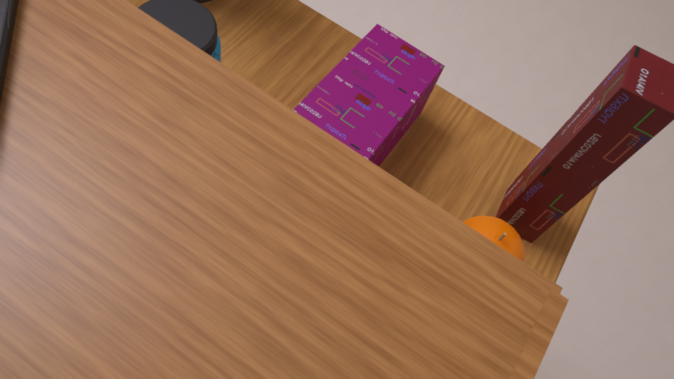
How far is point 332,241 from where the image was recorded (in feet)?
0.74

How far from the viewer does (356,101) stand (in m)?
0.46

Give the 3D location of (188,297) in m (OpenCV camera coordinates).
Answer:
(-0.053, 0.038, 0.204)

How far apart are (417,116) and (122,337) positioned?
0.41 m

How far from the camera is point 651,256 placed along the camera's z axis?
1.45m

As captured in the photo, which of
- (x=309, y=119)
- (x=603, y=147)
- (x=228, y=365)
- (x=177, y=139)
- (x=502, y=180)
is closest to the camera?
(x=228, y=365)

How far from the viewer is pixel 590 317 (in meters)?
1.34

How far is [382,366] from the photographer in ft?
0.67

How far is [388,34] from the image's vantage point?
19.96 inches

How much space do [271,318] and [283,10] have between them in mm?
457

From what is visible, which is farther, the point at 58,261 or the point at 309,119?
the point at 309,119

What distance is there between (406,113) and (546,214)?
142mm

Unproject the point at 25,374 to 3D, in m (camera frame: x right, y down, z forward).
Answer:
(-0.099, 0.059, 0.183)

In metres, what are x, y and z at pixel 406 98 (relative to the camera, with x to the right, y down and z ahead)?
(0.057, -0.075, 0.475)

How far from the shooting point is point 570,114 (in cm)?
164.5

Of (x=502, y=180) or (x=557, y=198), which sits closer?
(x=557, y=198)

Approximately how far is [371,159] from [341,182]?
21.0 centimetres

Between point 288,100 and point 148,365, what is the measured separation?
37.9cm

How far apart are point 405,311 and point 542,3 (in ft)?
6.19

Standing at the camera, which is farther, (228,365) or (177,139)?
(177,139)

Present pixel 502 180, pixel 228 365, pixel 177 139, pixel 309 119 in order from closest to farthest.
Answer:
pixel 228 365 < pixel 177 139 < pixel 309 119 < pixel 502 180

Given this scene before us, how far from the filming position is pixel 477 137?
0.56m

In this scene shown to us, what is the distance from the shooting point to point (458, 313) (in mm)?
220
